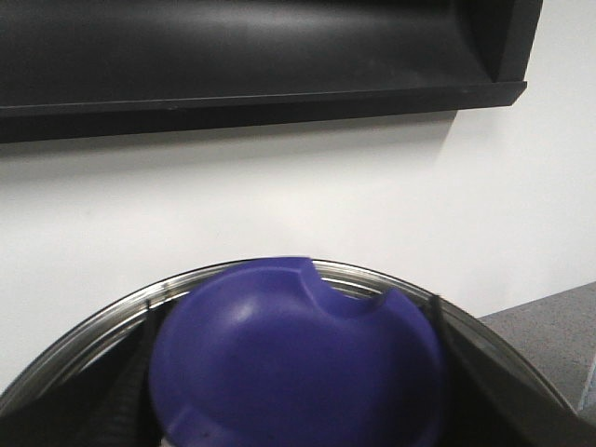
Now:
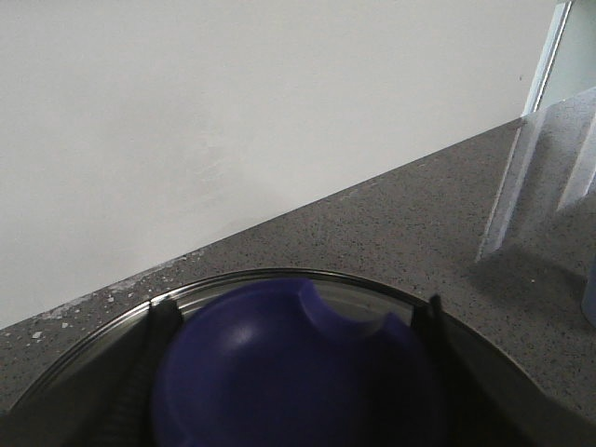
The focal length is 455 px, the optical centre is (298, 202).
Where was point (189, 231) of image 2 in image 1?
hidden
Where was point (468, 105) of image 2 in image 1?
[569, 261]
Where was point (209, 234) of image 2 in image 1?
hidden
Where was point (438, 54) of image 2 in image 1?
[541, 220]
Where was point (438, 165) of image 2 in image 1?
[541, 312]
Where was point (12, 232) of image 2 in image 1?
hidden
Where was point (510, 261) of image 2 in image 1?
out of view
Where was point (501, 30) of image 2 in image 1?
out of view
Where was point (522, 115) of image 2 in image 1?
out of view
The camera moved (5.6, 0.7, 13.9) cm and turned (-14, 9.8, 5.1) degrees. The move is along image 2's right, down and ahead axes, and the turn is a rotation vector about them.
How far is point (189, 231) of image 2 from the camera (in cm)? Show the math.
Same point in image 1: hidden, so can't triangulate
Depth by eye ≈ 41.8 cm
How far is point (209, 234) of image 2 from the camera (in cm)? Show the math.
Same point in image 1: hidden, so can't triangulate
Depth by eye ≈ 43.4 cm
